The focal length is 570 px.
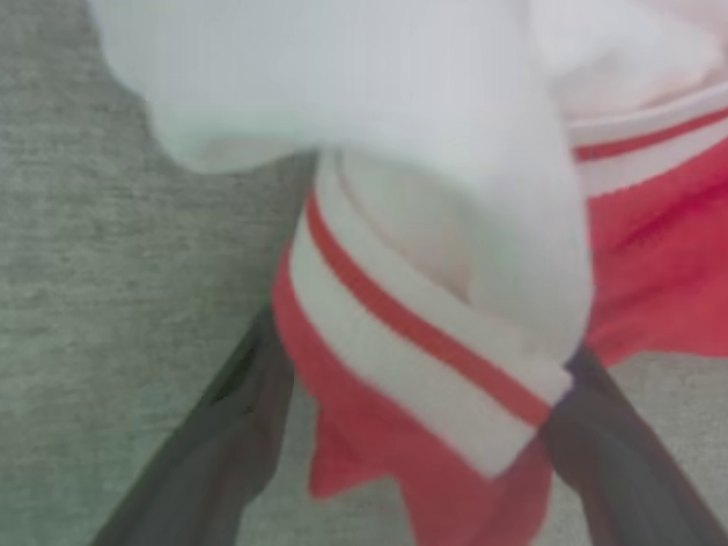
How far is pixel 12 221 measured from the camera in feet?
0.29

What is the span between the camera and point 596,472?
7.0cm

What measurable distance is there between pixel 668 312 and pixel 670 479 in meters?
0.06

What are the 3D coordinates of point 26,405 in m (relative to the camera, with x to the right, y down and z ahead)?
(-0.052, 0.021, 0.095)

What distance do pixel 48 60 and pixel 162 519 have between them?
0.07 metres

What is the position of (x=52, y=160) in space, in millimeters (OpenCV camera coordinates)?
(-45, -17, 89)

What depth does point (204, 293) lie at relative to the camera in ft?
0.32

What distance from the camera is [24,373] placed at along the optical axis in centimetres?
9.4

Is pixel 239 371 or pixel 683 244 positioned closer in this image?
pixel 239 371

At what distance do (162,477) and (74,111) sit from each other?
0.05 metres

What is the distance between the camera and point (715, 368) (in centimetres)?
12.9

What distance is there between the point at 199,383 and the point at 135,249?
0.080ft

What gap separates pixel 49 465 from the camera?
9.7 cm

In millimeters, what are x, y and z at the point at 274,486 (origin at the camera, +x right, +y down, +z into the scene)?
(-16, 39, 108)

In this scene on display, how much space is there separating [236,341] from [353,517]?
44mm

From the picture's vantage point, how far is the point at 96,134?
90mm

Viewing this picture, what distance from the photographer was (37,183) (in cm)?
8.9

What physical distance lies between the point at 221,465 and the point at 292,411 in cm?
3.2

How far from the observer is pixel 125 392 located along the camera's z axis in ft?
0.32
